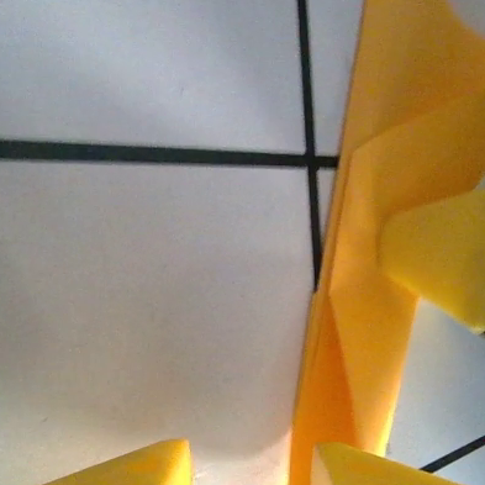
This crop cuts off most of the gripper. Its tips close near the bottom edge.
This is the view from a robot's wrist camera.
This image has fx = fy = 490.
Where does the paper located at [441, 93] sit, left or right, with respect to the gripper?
right
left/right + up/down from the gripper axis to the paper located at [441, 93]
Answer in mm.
right 62 millimetres / up 59 millimetres
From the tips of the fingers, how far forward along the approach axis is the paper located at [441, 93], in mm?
100 millimetres
